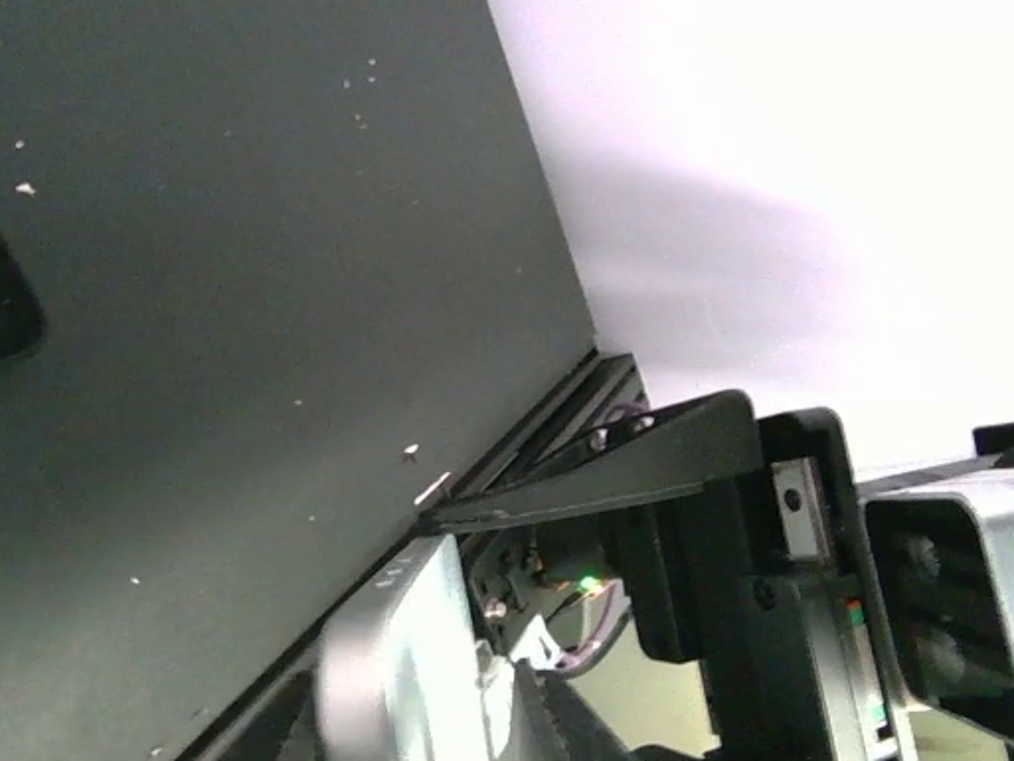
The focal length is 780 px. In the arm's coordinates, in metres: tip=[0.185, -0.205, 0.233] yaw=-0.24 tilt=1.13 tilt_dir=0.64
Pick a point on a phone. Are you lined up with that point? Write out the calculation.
Phone: at (404, 722)
Spot straight below the gripper: (416, 709)
Offset right in the image ≈ -0.006 m
Offset up in the image ≈ -0.001 m
Image right, in the arm's axes = (cos(yaw), sin(yaw)) = (cos(-0.24), sin(-0.24)) = (0.971, -0.238)
Image up, in the arm's axes = (-sin(yaw), cos(yaw)) = (0.238, 0.971)
Move = offset right · image right + offset up · image up = -0.006 · (0.971, -0.238) + (-0.001) · (0.238, 0.971) = (-0.006, 0.000) m
Goal = tip + move = (0.185, -0.205) + (-0.006, 0.000) = (0.179, -0.205) m
Length of the move = √((-0.006)² + 0.000²) = 0.006 m
Lined up (within 0.02 m)? 0.006 < 0.02, so yes
